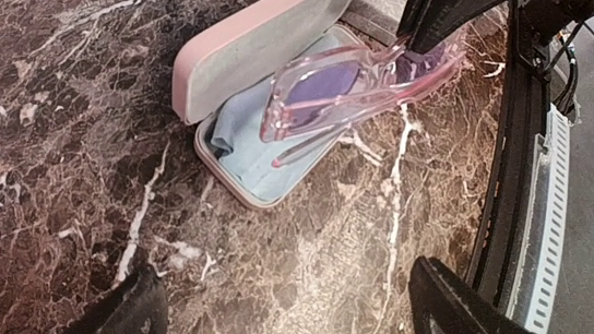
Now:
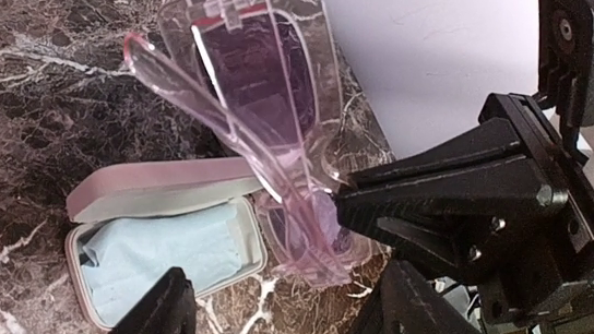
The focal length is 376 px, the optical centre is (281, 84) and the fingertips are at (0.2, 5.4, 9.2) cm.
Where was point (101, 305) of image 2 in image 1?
[254, 186]
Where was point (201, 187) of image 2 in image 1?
[289, 30]
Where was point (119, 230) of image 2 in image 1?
[235, 108]
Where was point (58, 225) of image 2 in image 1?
[182, 138]
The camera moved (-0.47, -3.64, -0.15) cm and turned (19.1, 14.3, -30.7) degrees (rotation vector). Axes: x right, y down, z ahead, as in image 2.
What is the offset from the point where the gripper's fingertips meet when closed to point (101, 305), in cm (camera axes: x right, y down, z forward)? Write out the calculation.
Match in image 1: (254, 186)
Lens distortion: too large to triangulate
Estimated depth ≈ 18.3 cm
Right of the camera ≈ -11.0 cm
Down from the camera ≈ 13.4 cm
From the fingertips = (right, down, depth) - fingertips = (-11.0, 13.4, 18.3) - (0.2, 5.4, 9.2) = (-11.2, 8.0, 9.1) cm
Would the fingertips close on that exact spot? no
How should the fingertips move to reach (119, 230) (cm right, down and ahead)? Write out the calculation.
Match in image 1: (235, 108)
Lens distortion: too large to triangulate
Estimated depth ≈ 21.0 cm
Right of the camera ≈ -10.2 cm
Down from the camera ≈ 9.3 cm
From the fingertips = (right, down, depth) - fingertips = (-10.2, 9.3, 21.0) - (0.2, 5.4, 9.2) = (-10.4, 3.9, 11.8) cm
Would the fingertips close on that exact spot? no
